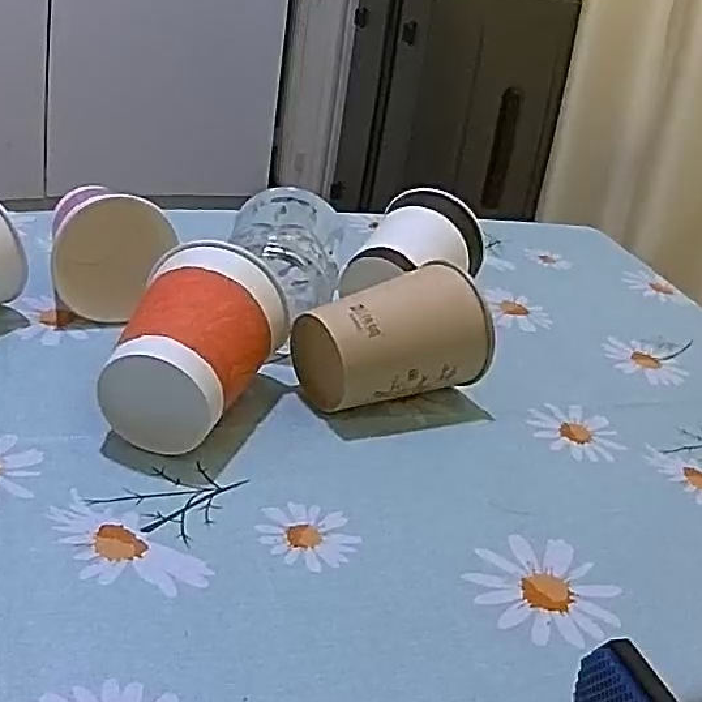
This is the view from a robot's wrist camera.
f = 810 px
(1) Would a person carrying the orange-banded cup at pixel x=208, y=324 over to the brown paper cup at pixel x=403, y=335 have to move it toward the right or the left side of the photo?
Solution: right
(2) Would a 0.03 metres gap between the fingers be too small for the brown paper cup at pixel x=403, y=335? Reply YES or NO.
Solution: YES
(3) Is the orange-banded cup at pixel x=208, y=324 narrow enough to fit between gripper fingers opened all the way to 0.035 metres? Reply YES or NO.
Solution: NO
